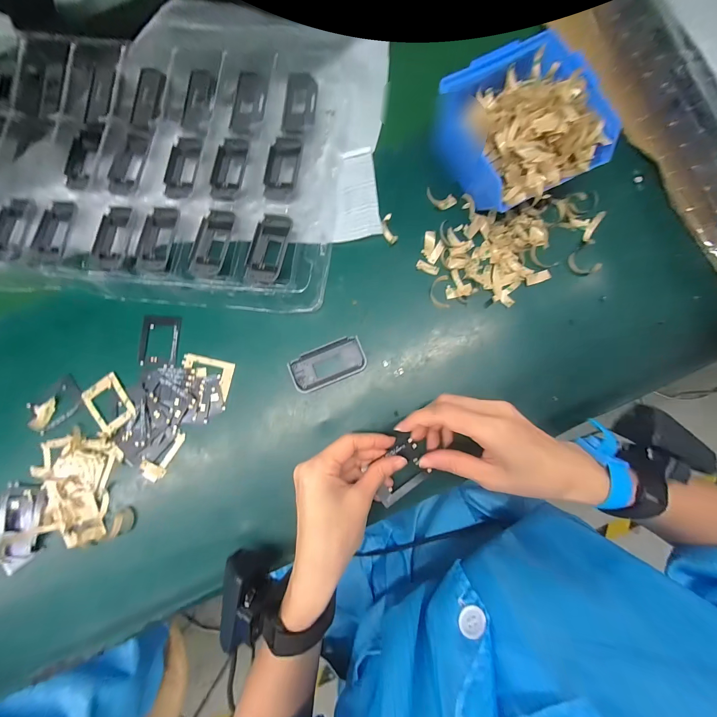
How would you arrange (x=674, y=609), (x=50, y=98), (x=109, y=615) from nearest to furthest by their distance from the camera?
(x=674, y=609) → (x=109, y=615) → (x=50, y=98)

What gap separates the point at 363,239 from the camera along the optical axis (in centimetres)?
32.7

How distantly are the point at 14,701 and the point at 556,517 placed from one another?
62.7cm

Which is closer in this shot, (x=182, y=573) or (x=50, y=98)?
(x=182, y=573)

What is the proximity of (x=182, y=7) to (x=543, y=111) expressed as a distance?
45.0cm

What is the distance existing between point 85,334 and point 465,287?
0.415 m

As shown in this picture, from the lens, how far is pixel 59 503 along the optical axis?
0.983 feet

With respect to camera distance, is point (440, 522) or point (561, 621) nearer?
point (561, 621)

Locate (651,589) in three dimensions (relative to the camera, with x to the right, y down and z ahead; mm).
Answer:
(206, 162, 215)

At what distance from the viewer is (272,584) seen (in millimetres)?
262

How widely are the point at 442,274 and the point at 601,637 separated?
300mm

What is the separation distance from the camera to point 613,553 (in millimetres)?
254

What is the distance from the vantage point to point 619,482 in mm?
246

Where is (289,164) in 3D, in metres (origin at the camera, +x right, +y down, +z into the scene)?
(-0.075, -0.212, 0.334)

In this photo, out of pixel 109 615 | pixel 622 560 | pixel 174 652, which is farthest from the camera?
pixel 174 652

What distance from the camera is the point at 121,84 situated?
35.9cm

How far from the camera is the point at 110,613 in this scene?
293mm

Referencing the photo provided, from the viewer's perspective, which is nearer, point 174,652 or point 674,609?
point 674,609

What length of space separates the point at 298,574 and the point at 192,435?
0.168 m

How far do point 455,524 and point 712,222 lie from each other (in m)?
0.428

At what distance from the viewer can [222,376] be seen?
31.7 centimetres

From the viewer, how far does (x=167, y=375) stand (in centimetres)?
31.6

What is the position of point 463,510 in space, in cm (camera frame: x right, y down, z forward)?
(13.8, 19.8, 40.1)
